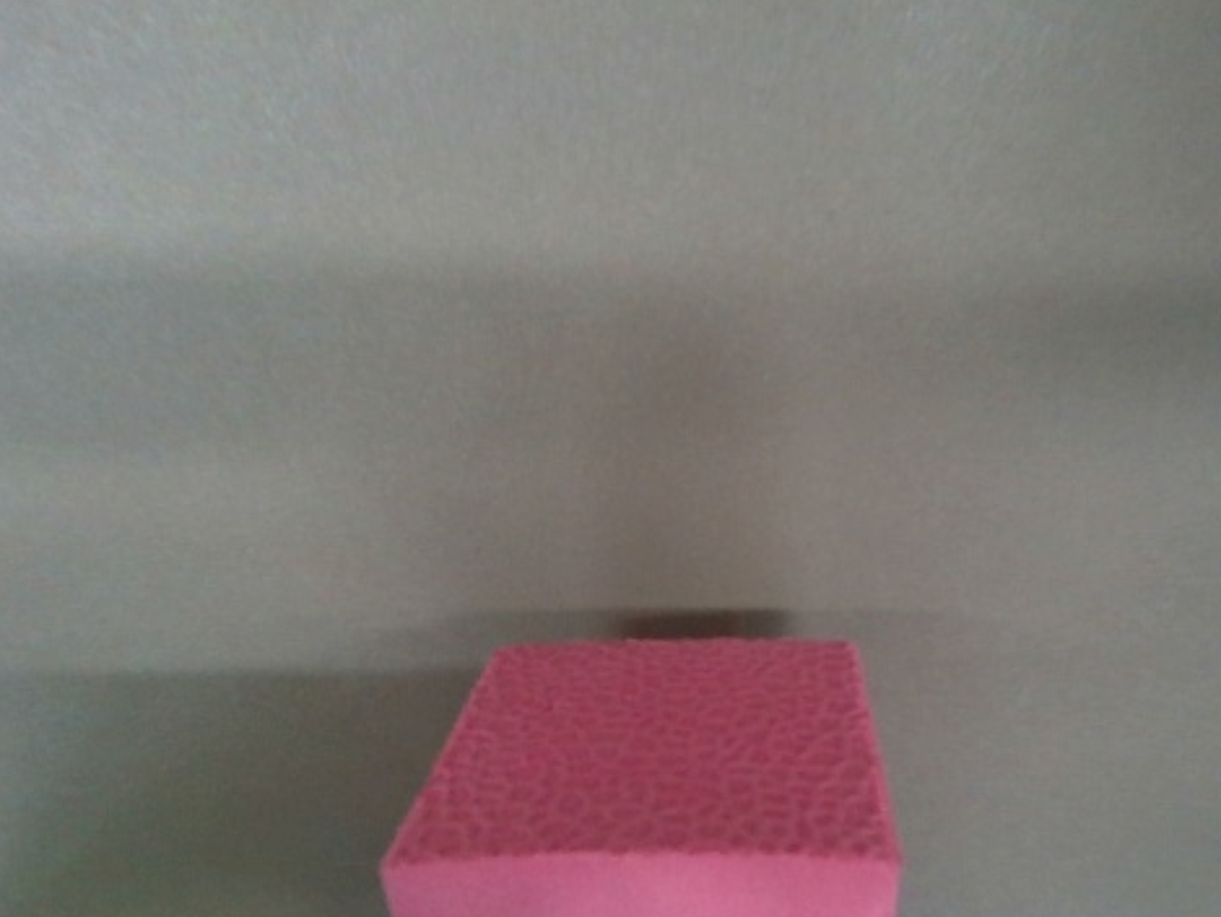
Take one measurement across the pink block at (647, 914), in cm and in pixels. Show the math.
Actual span ~ 5.9 cm
Edges: (393, 914), (892, 914)
Apparent span = 892 - 393 = 499 px
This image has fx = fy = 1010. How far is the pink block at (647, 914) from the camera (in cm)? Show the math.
Depth = focal length * actual span / apparent span = 1010 * 5.9 / 499 = 11.9 cm
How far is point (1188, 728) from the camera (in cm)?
20.3
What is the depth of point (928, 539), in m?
0.19
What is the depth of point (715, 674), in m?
0.16
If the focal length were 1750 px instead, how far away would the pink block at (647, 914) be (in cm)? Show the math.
Depth = focal length * actual span / apparent span = 1750 * 5.9 / 499 = 20.7 cm
